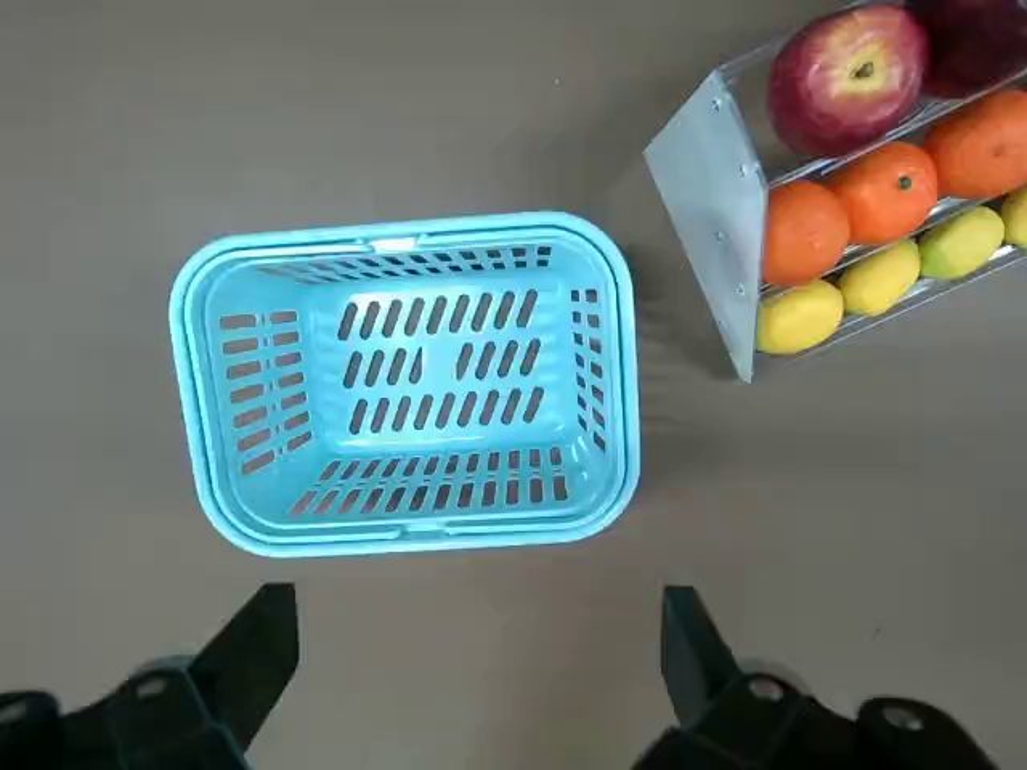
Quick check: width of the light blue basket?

320 millimeters.

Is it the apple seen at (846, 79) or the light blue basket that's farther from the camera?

The light blue basket.

